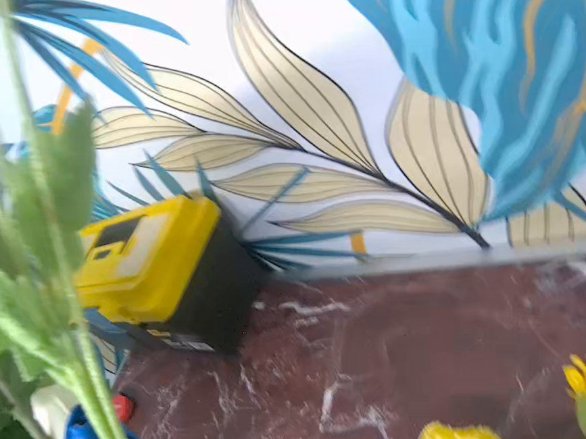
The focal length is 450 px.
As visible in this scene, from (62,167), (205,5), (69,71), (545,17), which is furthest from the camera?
(69,71)

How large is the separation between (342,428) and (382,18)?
14.40 inches

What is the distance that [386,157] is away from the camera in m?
0.492

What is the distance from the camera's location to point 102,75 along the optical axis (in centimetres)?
54.7

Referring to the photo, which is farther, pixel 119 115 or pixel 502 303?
pixel 119 115

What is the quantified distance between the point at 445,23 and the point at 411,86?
0.059 meters

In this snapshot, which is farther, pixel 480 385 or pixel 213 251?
pixel 213 251

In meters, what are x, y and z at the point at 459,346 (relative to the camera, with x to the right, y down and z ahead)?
(0.165, 0.120, 0.454)

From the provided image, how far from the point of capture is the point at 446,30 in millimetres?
381

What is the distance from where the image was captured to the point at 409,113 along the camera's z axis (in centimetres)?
44.6

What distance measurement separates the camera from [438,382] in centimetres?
44.2

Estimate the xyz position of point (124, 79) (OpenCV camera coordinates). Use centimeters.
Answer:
(-19.7, -14.8, 53.7)

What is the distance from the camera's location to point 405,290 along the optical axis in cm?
53.5

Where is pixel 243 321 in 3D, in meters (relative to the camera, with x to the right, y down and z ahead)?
(-0.074, 0.143, 0.658)

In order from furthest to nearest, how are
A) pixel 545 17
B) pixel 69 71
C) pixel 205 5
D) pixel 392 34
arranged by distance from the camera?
pixel 69 71
pixel 205 5
pixel 392 34
pixel 545 17

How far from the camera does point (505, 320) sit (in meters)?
0.445

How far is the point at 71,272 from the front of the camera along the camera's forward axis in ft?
0.558

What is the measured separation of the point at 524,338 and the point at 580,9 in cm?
25.0

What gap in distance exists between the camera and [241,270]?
66.3 cm

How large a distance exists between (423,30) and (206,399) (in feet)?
1.627

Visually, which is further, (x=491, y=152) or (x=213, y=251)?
(x=213, y=251)

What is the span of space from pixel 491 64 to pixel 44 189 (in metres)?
0.349

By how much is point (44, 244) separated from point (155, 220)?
0.473 meters
